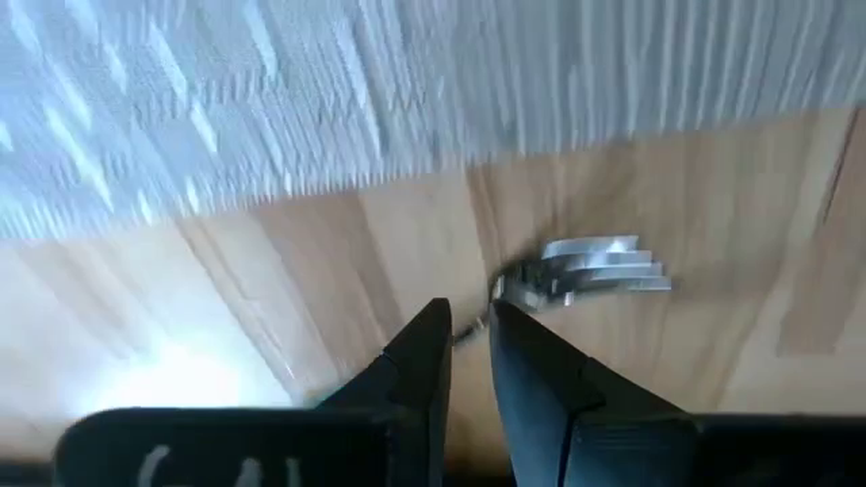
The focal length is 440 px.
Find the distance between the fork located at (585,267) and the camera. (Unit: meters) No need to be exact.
About 0.16 m.

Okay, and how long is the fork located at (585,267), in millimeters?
About 56 mm.

